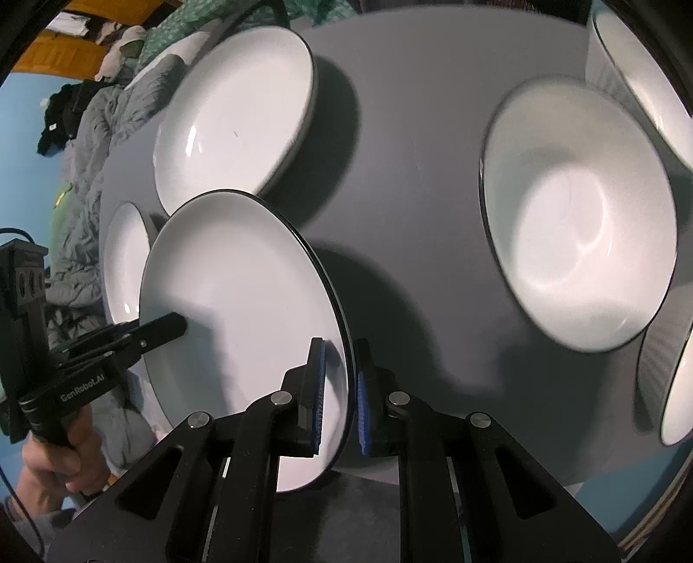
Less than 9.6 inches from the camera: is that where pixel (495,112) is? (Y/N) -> Y.
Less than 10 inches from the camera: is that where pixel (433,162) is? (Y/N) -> Y.
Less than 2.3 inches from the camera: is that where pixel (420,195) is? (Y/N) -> N.
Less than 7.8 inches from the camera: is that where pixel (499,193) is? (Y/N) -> Y.
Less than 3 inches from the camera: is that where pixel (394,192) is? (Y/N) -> N.
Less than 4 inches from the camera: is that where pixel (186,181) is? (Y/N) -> N.
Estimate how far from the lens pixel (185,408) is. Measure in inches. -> 6.4 inches.
